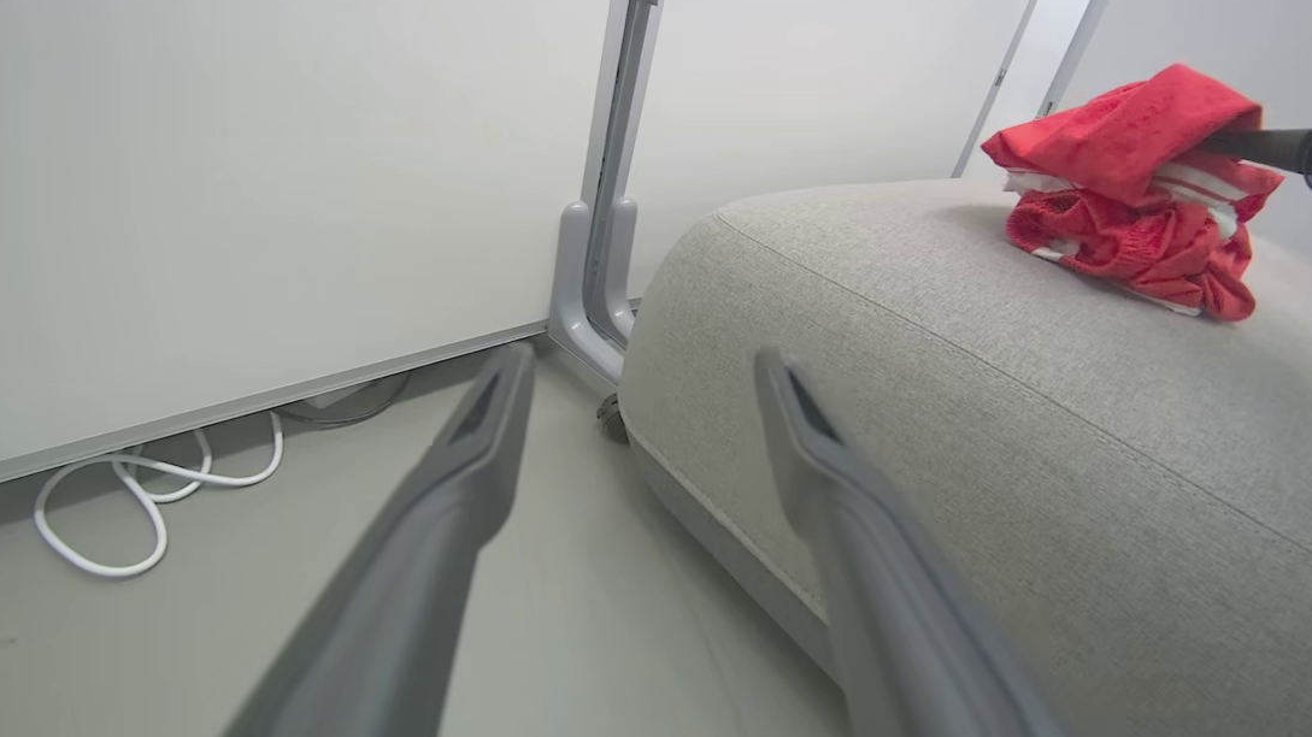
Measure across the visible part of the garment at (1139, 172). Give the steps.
Actual size ~ 13.9 cm
Endpoints: (1099, 274), (1182, 65)
Size in the image = sqrt((1182 - 1099)**2 + (274 - 65)**2) = 225 px
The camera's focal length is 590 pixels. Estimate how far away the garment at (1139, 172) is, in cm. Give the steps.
Distance from the camera = focal length * actual size / size in the image = 590 * 13.9 / 225 = 36.4 cm
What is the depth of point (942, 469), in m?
0.334
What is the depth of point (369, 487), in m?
0.581
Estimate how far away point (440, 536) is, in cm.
7.0
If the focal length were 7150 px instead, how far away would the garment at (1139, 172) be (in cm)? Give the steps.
Distance from the camera = focal length * actual size / size in the image = 7150 * 13.9 / 225 = 441.7 cm
